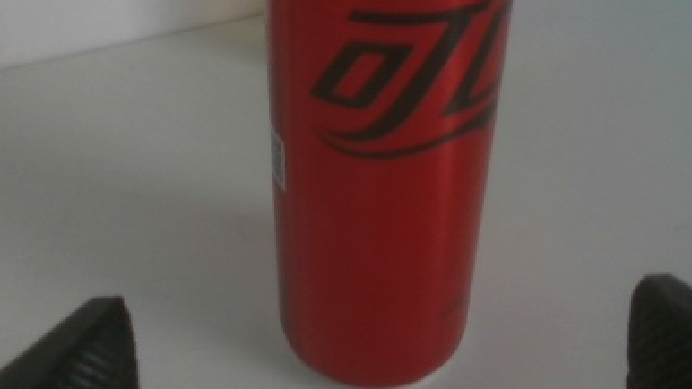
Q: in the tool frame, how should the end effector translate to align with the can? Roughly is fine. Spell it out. right zero centimetres / up two centimetres
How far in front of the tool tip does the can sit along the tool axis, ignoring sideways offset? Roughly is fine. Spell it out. seven centimetres
